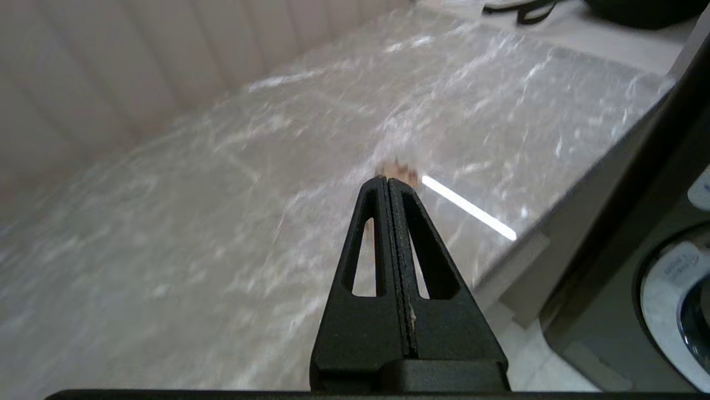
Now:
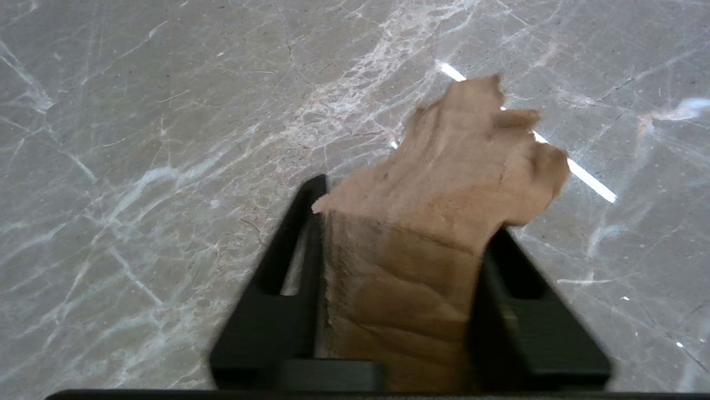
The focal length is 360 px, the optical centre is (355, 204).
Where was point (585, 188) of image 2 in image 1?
[435, 189]
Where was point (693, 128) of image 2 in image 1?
[469, 173]
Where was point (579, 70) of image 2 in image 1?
[437, 158]
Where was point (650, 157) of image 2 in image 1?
[455, 180]
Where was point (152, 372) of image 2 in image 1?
[309, 239]
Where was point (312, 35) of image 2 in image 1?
[351, 152]
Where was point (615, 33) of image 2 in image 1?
[450, 147]
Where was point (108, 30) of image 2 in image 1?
[277, 152]
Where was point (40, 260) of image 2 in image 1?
[269, 217]
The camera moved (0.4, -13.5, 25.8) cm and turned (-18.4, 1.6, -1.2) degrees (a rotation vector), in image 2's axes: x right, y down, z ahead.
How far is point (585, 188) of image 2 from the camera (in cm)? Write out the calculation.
In image 1: (435, 189)
Lens distortion: small
With the camera's turn undone = (435, 189) rotated by (18.4, -1.6, 1.2) degrees = (431, 70)
Shift in x = 431 − 585 = -154 px
Pixels from centre = 431 − 355 = 76 px
Depth = (focal length × move right − pixels from centre × move ahead) / shift = (360 × 0.4 − 76 × 25.8) / (-154) = (144 − 1960.8) / (-154) = -1816.8 / (-154) = 11.8 cm
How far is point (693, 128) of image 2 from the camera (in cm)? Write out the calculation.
In image 1: (469, 173)
Lens distortion: small
With the camera's turn undone = (469, 173) rotated by (18.4, -1.6, 1.2) degrees = (469, 52)
Shift in x = 469 − 693 = -224 px
Pixels from centre = 469 − 355 = 114 px
Depth = (focal length × move right − pixels from centre × move ahead) / shift = (360 × 0.4 − 114 × 25.8) / (-224) = (144 − 2941.2) / (-224) = -2797.2 / (-224) = 12.5 cm
